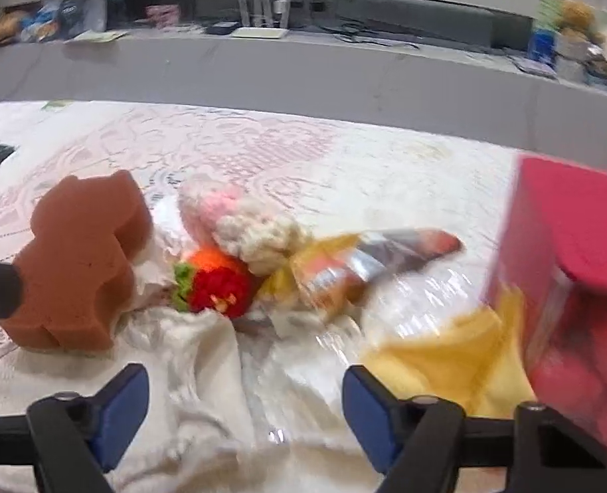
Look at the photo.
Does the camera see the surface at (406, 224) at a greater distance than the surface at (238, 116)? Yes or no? No
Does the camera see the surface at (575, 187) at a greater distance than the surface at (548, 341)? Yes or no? Yes
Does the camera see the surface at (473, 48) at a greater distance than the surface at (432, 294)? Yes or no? Yes
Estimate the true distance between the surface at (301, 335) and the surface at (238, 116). 0.443 meters
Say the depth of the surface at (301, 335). 0.227 meters
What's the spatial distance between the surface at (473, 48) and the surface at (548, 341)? 1.803 meters
